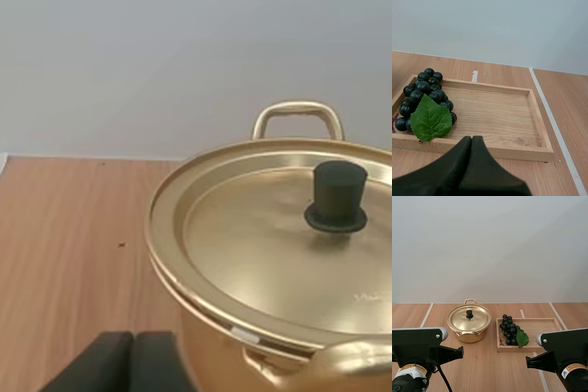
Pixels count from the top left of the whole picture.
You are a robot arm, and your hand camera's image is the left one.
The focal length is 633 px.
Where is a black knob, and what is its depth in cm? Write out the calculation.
Pixel: (337, 196)
Edge pixels: (335, 161), (335, 232)
Span in pixels = 232 - 161 = 71 px
Physical span ≈ 3.1 cm
Distance = focal length * physical span / span in pixels = 633 * 3.1 / 71 = 27.6 cm
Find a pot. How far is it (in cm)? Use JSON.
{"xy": [334, 298], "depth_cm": 24.6}
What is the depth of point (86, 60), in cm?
45.6
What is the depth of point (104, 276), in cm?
36.9
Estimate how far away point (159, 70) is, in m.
0.460
